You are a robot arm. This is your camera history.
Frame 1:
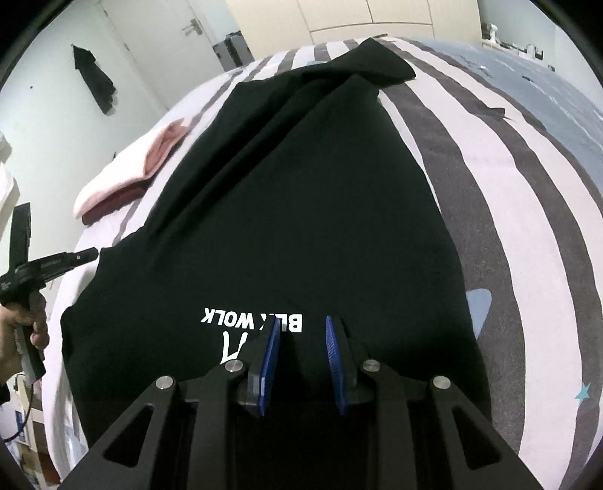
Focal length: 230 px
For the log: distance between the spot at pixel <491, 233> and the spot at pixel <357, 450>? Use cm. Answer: 14 centimetres
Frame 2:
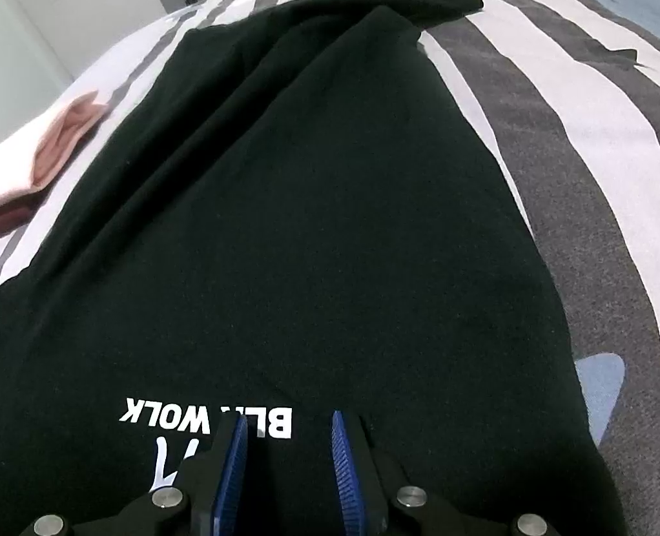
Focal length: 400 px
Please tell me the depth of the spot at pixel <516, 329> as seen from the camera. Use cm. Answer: 10 centimetres
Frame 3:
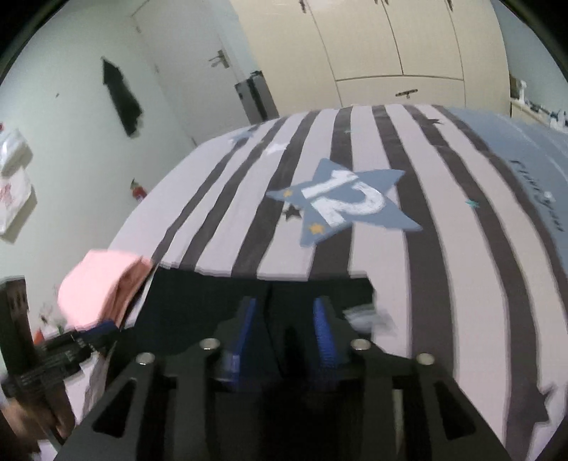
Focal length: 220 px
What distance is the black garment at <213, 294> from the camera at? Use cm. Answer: 24 centimetres
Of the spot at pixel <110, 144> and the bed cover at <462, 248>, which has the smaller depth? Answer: the bed cover at <462, 248>
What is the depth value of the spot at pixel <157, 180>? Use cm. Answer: 180 centimetres
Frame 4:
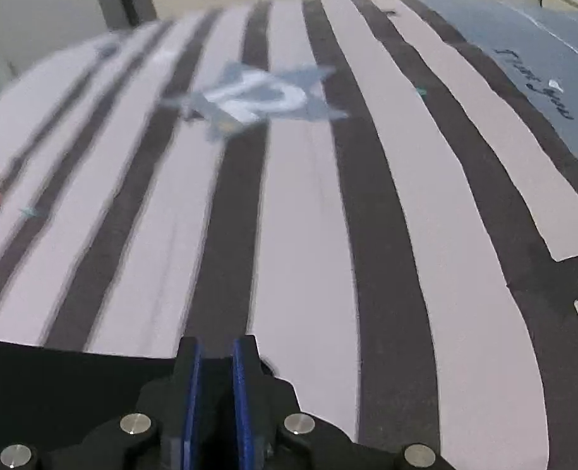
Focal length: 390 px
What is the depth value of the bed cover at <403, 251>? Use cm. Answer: 24 centimetres
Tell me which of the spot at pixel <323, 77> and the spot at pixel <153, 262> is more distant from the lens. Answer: the spot at pixel <323, 77>
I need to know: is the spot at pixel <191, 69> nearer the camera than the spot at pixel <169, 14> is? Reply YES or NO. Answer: YES
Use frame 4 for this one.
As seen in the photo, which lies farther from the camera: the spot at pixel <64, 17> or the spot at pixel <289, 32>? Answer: the spot at pixel <64, 17>
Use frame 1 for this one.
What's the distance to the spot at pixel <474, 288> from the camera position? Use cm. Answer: 10 centimetres
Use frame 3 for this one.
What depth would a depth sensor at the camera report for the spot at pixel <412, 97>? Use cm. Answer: 85 centimetres
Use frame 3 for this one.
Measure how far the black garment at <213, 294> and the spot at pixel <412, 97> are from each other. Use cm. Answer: 133 centimetres
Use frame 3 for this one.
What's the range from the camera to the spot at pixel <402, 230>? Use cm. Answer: 21 centimetres
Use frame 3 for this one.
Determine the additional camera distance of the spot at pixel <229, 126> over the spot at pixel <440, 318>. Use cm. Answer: 172 centimetres
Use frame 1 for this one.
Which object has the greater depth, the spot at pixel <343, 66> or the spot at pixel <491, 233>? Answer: the spot at pixel <343, 66>
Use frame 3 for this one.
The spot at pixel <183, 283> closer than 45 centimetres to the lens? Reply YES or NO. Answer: YES
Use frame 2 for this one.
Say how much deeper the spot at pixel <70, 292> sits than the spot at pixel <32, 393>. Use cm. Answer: 3 centimetres
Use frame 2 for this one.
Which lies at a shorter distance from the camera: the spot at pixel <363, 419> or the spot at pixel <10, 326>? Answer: the spot at pixel <363, 419>
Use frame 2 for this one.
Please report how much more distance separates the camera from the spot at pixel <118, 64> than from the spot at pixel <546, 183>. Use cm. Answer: 45 centimetres
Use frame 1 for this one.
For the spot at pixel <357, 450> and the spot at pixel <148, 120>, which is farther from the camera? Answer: the spot at pixel <148, 120>
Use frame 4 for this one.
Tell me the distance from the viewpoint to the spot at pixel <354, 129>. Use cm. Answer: 34 centimetres
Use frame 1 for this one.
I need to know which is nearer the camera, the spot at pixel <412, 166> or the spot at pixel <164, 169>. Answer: the spot at pixel <412, 166>
